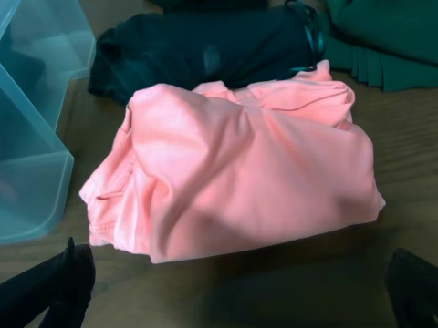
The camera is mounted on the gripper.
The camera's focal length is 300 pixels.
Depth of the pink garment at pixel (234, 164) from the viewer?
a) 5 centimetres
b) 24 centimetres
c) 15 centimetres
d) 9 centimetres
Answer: c
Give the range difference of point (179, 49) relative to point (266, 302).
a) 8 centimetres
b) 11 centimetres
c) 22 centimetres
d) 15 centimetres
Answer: a
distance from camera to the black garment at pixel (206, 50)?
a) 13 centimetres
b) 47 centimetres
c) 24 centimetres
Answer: c
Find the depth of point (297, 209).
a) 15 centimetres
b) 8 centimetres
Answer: a
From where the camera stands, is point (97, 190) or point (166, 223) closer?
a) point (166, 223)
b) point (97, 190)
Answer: a
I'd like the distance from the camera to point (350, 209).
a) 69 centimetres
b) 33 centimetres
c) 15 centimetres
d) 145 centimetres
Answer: c
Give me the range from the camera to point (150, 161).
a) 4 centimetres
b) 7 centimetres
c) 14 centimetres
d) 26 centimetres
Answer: c
